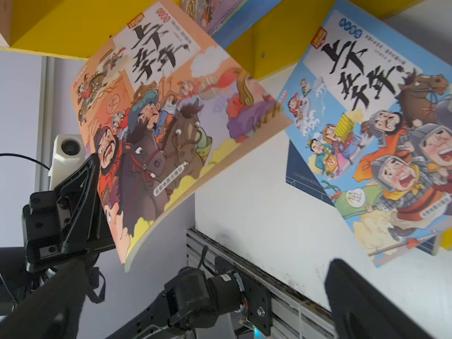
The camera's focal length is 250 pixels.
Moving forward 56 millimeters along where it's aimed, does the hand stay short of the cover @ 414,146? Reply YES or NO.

YES.

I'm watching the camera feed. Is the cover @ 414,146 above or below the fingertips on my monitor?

Above.

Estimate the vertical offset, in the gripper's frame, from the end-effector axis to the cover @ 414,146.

Down 25 millimeters.

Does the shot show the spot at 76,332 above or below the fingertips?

Below.

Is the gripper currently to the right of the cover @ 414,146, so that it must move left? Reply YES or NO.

NO.

